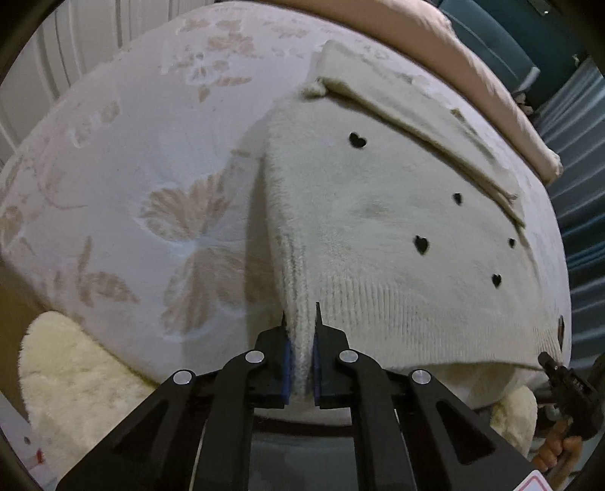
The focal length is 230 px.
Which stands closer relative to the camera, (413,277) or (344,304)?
(344,304)

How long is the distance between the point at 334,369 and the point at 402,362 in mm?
111

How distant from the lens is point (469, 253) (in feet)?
0.737

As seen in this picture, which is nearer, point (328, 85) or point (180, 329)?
point (180, 329)

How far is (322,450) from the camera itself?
0.146 m

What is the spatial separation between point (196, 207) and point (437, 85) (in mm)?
771

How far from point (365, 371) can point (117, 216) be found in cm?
18.0

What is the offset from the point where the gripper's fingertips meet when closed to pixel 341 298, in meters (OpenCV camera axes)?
(0.025, -0.004, 0.025)

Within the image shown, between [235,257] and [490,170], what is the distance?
1.488ft

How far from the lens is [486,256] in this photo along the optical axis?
237 millimetres

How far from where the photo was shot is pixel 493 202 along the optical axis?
0.977 feet

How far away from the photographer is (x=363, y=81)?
27.1 cm

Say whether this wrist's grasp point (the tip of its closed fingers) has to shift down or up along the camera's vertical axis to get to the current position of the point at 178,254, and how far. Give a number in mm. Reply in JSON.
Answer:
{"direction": "up", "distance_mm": 34}

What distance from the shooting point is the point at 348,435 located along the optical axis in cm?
14.3

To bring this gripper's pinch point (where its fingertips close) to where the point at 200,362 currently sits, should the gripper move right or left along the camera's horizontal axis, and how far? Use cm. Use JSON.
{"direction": "left", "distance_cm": 6.3}

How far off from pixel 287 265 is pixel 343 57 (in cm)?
39.5

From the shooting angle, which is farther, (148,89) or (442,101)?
(442,101)

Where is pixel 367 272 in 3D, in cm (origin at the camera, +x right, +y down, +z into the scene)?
(4.7, 1.4, 17.0)

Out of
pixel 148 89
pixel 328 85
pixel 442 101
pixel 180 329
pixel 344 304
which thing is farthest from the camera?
pixel 442 101

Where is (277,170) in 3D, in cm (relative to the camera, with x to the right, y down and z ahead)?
(-2.1, -6.3, 17.2)

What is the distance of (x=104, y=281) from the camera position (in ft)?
0.372

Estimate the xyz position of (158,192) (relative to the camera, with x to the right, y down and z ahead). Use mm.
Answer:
(-108, -45, 145)

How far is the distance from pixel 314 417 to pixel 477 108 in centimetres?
106.3

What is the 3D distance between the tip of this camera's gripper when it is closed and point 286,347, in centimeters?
4.5

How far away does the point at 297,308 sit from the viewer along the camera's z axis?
0.098m

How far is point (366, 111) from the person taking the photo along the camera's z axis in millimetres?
255

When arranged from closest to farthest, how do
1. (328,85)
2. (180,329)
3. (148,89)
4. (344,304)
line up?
(180,329)
(344,304)
(148,89)
(328,85)
